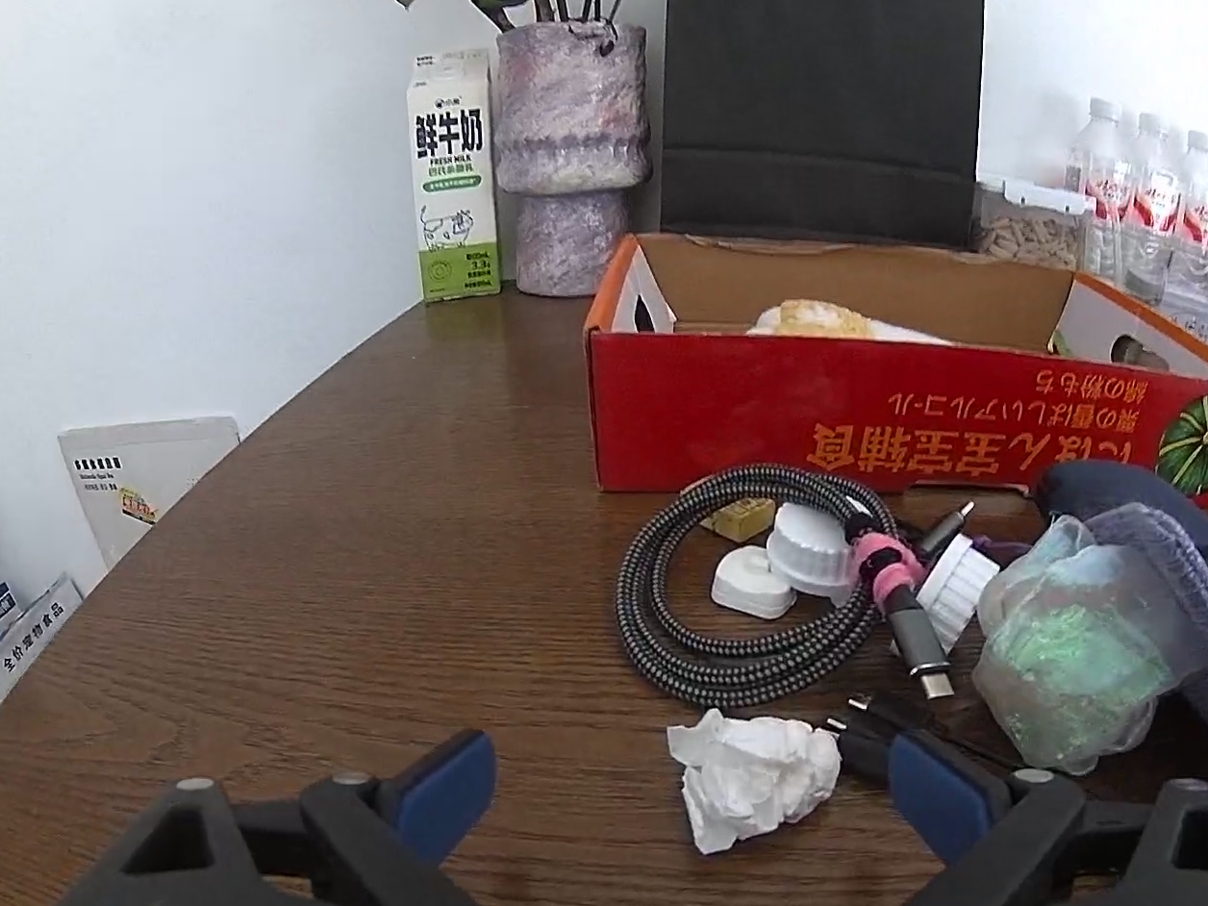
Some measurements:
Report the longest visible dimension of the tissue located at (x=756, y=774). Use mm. 40 mm
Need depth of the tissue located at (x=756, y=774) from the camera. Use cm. 16.0 cm
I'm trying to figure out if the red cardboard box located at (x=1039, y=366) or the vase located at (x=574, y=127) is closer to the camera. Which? The red cardboard box
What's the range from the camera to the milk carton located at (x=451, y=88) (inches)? 19.2 in
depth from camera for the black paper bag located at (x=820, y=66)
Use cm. 45.8 cm
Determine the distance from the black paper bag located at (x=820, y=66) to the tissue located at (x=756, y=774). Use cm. 53.4 cm
